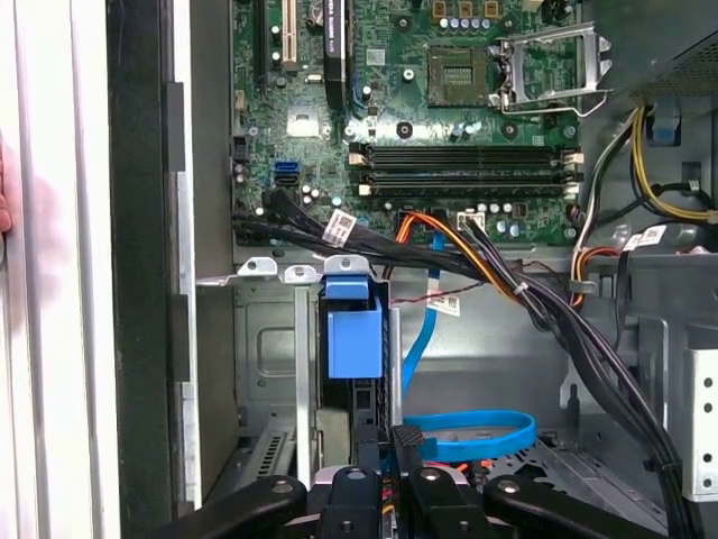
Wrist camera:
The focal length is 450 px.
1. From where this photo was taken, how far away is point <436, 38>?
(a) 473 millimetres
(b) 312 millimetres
(b)
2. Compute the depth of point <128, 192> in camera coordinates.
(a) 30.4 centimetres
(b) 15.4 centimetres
(b)
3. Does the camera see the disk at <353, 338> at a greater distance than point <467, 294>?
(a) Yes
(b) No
(b)
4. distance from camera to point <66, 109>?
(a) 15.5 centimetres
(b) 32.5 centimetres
(b)
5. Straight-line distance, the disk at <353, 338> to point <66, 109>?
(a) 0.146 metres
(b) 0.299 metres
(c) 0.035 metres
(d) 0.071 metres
(b)
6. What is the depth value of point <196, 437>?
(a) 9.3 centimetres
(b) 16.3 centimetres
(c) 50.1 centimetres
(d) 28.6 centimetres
(b)
